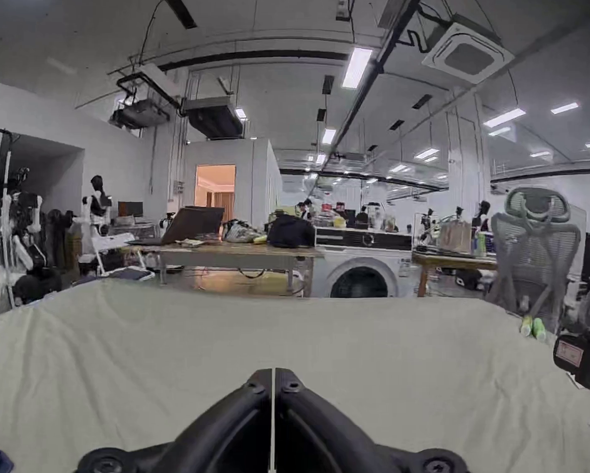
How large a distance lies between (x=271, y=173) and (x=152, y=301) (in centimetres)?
629.9

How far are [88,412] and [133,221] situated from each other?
4.392m

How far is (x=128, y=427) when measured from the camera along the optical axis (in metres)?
0.195

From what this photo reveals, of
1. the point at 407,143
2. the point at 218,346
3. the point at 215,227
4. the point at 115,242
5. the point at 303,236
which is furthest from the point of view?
the point at 407,143

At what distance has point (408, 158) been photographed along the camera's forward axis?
305.48 inches

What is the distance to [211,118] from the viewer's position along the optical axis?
15.818 feet

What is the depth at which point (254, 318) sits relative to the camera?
673 millimetres

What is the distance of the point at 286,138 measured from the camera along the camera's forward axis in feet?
25.243

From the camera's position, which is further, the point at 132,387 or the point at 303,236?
the point at 303,236

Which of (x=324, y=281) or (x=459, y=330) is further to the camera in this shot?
(x=324, y=281)

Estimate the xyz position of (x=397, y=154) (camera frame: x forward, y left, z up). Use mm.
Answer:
(8133, -3858, 3097)

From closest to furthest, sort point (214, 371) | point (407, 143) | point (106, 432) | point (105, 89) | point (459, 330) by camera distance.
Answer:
point (106, 432), point (214, 371), point (459, 330), point (105, 89), point (407, 143)

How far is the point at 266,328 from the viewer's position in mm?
610

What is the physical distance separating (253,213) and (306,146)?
3273 millimetres

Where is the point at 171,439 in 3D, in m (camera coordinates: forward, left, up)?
(0.201, 0.157, -0.263)

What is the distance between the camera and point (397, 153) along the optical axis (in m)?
8.127

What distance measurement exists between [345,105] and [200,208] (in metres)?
7.463

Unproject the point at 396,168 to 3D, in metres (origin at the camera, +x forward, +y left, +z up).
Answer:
(8.157, -3.766, 2.542)

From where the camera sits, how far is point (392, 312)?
792mm

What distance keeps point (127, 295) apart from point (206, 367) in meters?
0.558

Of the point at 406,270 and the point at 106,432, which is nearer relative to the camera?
the point at 106,432

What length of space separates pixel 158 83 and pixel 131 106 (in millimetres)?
1376

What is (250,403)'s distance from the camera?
0.074 m
